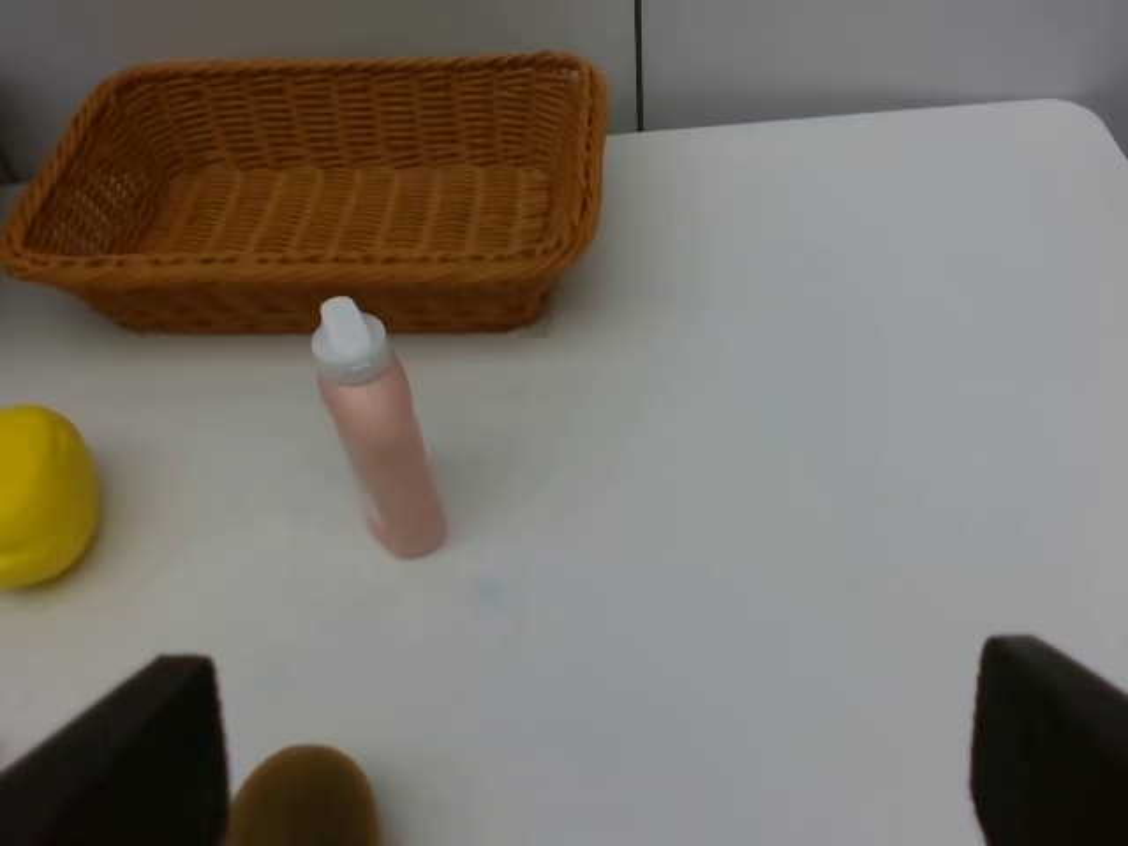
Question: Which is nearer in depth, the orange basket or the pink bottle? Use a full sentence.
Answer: Measured from the camera, the closer of the orange basket and the pink bottle is the pink bottle.

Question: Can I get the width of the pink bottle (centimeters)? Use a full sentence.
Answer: The pink bottle is approximately 2.9 centimetres in width.

